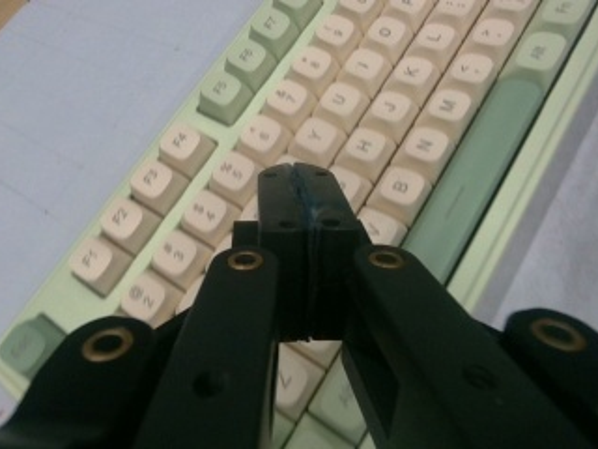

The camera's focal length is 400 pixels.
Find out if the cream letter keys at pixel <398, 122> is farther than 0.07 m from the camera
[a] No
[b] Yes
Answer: [b]
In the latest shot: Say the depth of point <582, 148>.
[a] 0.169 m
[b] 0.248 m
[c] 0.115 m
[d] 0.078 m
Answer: [a]
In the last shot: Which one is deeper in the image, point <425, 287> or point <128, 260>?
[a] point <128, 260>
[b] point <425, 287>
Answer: [a]
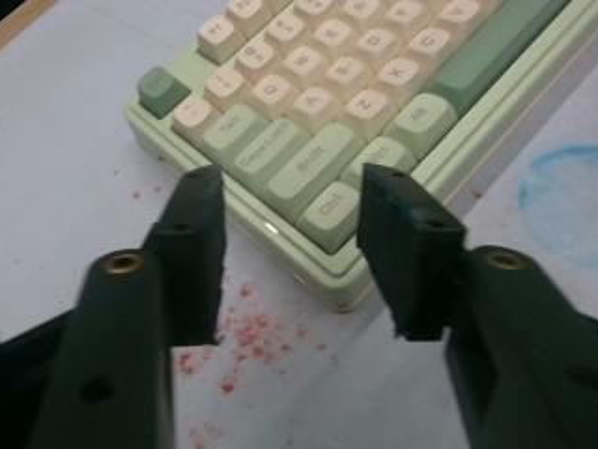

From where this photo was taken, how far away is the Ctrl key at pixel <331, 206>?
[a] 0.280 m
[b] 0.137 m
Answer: [b]
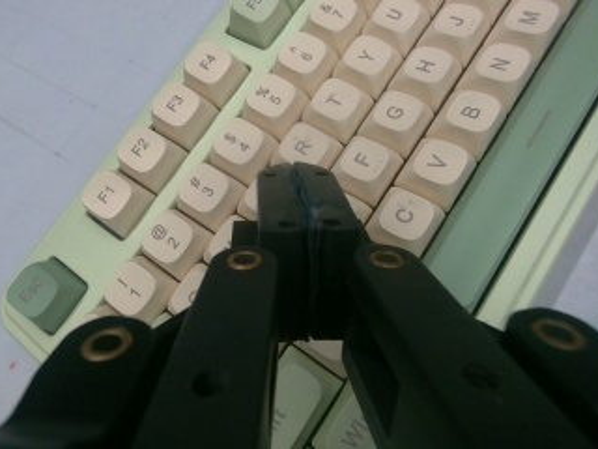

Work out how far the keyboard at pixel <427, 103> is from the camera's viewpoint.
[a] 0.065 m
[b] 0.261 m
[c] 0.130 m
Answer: [c]
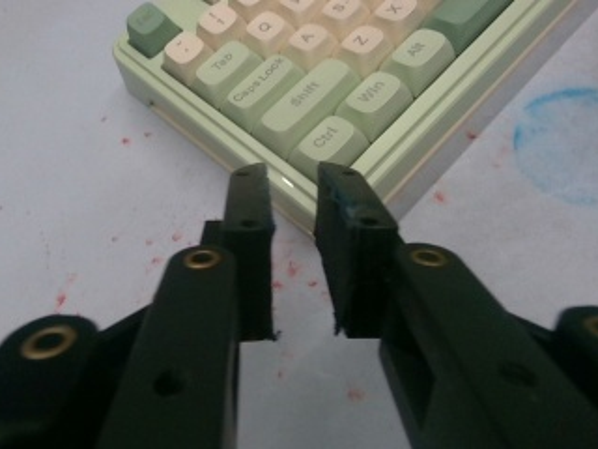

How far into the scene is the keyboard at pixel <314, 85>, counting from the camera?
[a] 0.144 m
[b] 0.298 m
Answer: [a]
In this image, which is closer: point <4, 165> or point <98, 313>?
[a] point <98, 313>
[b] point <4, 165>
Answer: [a]
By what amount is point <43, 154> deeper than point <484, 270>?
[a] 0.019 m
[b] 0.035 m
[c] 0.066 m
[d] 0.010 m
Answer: [c]
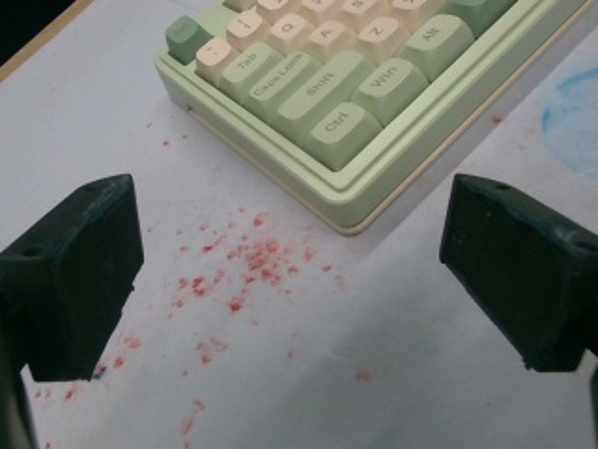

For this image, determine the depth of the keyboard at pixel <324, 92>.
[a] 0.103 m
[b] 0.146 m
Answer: [b]
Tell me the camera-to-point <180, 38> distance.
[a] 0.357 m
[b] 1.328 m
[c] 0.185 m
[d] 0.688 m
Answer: [c]
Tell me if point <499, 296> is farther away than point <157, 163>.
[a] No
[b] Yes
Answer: [a]
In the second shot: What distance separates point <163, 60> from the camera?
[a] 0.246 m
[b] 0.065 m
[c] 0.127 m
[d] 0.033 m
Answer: [a]
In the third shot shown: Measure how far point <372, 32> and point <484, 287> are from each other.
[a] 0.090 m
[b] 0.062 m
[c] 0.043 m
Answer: [a]
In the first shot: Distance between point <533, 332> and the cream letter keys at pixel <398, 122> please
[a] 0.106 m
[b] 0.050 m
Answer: [a]
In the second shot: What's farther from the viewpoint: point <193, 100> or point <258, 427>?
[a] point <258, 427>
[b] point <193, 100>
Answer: [b]
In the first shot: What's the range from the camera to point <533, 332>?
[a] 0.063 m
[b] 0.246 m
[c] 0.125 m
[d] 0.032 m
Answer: [a]
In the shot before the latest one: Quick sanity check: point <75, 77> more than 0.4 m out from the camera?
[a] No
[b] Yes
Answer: [a]
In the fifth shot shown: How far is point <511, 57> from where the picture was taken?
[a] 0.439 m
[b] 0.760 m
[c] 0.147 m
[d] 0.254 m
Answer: [c]
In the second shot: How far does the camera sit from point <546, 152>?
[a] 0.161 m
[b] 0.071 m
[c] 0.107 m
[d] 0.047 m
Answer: [a]
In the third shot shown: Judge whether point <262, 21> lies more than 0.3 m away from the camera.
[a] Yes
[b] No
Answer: [b]
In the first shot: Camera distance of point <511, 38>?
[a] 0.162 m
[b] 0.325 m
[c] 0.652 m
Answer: [a]
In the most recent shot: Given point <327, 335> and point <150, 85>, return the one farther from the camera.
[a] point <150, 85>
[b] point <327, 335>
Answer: [a]
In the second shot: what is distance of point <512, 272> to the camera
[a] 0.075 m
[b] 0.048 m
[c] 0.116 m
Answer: [a]
